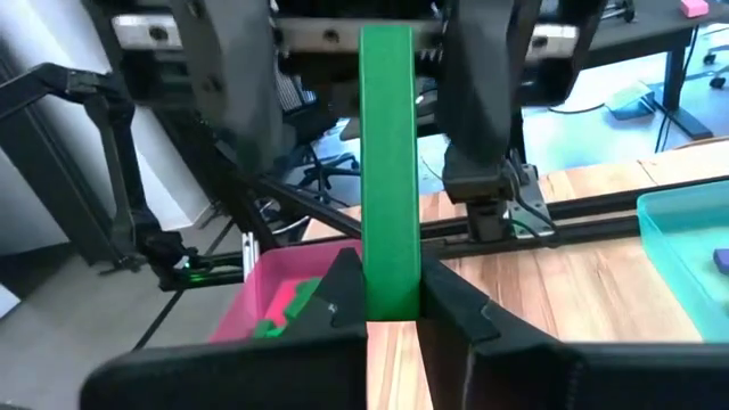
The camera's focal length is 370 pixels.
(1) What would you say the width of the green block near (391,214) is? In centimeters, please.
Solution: 1.2 cm.
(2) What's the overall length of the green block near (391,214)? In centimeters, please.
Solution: 7.2 cm.
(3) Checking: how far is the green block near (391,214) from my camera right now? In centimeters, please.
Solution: 8.5 cm.
